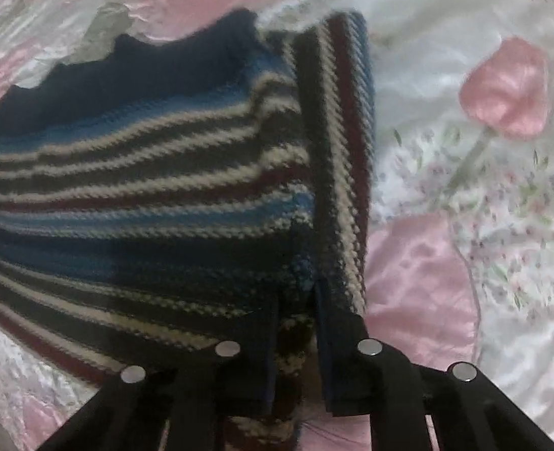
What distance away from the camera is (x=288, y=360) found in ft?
0.377

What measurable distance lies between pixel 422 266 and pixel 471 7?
0.657 ft

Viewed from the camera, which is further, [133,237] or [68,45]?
[68,45]

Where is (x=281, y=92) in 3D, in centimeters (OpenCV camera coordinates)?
(0.1, -6.8, 14.9)

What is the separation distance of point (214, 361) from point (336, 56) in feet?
0.496

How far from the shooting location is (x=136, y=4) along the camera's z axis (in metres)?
0.282

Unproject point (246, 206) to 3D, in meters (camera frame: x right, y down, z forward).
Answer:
(-0.014, -0.009, 0.142)

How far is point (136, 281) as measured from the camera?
148mm

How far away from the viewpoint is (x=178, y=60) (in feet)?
0.642

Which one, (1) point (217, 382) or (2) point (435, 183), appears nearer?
(1) point (217, 382)

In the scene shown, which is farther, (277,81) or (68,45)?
(68,45)

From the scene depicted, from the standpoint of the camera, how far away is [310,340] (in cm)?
11.6

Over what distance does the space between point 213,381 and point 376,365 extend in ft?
0.132

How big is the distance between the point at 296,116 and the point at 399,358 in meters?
0.116

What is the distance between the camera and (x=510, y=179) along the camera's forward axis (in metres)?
0.123

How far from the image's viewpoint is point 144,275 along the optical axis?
14.7 cm

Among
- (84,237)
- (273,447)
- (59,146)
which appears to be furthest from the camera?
(59,146)

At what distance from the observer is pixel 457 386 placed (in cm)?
5.9

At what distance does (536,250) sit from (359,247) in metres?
0.090

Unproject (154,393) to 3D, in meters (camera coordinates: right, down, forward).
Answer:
(-0.032, 0.043, 0.068)

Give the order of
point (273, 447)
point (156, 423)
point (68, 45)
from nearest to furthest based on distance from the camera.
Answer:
point (156, 423)
point (273, 447)
point (68, 45)

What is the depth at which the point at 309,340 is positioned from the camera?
11.6 cm

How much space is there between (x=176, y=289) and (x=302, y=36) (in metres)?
0.158
